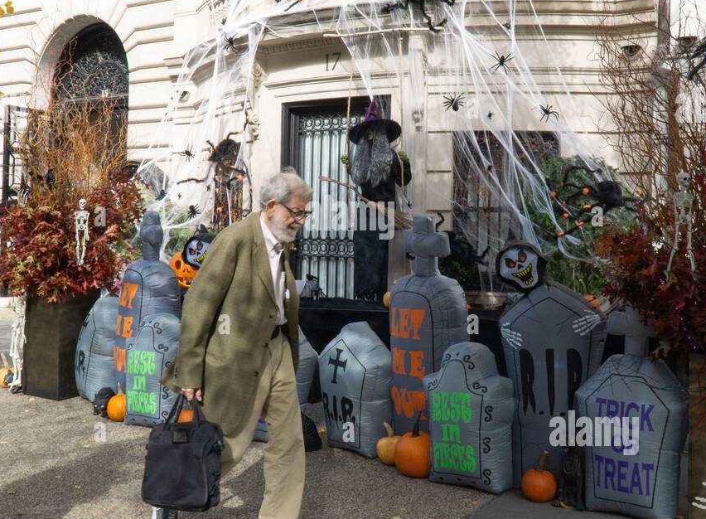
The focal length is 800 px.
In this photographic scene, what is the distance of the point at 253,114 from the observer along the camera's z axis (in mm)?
12484

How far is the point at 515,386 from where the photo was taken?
5.15 m

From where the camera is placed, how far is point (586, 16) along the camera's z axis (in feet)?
35.5

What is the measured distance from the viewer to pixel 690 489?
4341 millimetres

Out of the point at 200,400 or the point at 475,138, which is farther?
the point at 475,138

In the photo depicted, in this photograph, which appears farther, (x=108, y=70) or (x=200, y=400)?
(x=108, y=70)

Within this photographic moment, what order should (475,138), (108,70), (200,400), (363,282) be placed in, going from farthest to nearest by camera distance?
(108,70) > (363,282) > (475,138) > (200,400)

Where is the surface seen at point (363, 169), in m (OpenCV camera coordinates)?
(0.13, -1.15, 10.18)

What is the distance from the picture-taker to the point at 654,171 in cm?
690

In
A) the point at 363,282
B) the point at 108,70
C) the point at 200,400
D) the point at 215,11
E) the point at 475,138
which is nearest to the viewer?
the point at 200,400

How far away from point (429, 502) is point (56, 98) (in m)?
11.6

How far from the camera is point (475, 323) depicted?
587cm

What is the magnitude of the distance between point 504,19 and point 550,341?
22.5 feet

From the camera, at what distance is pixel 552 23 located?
10.8 meters

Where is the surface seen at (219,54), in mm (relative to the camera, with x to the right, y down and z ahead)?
(-2027, -3106, 12072)

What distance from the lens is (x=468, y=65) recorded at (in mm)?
10316

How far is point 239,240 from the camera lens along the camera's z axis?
4025 millimetres

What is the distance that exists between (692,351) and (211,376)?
8.53 ft

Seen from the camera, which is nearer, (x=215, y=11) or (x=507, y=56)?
(x=507, y=56)

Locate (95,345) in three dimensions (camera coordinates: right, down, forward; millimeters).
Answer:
(-2368, 789, 7345)

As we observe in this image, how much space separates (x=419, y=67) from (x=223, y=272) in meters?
7.49

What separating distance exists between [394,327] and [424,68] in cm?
571

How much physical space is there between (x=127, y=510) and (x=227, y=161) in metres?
7.59
